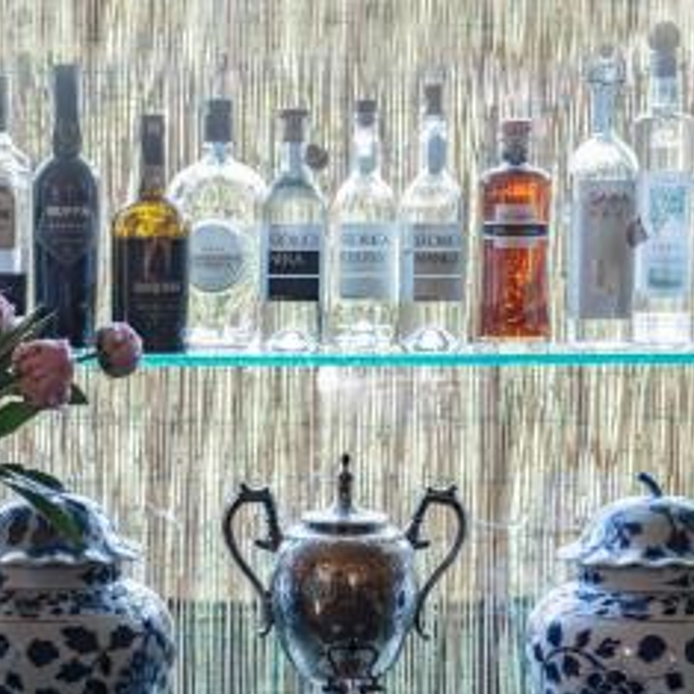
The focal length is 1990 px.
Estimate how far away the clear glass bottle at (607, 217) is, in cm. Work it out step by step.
Edges: (603, 54), (601, 345)
Actual span ≈ 32.3 cm
Span in the image = sqrt((603 - 601)^2 + (345 - 54)^2) = 291 px
Depth = focal length * actual span / span in the image = 1990 * 32.3 / 291 = 220.9 cm
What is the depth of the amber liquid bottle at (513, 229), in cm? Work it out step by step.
Edges: (517, 117), (515, 340)
Actual span ≈ 24.9 cm
Span in the image = sqrt((517 - 515)^2 + (340 - 117)^2) = 223 px
Depth = focal length * actual span / span in the image = 1990 * 24.9 / 223 = 222.2 cm
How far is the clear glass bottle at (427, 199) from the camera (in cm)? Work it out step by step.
Edges: (433, 79), (431, 351)
Actual span ≈ 30.3 cm
Span in the image = sqrt((433 - 431)^2 + (351 - 79)^2) = 272 px
Depth = focal length * actual span / span in the image = 1990 * 30.3 / 272 = 221.7 cm
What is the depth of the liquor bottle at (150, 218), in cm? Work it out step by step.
Edges: (152, 113), (147, 351)
Actual span ≈ 26.1 cm
Span in the image = sqrt((152 - 147)^2 + (351 - 113)^2) = 238 px
Depth = focal length * actual span / span in the image = 1990 * 26.1 / 238 = 218.2 cm
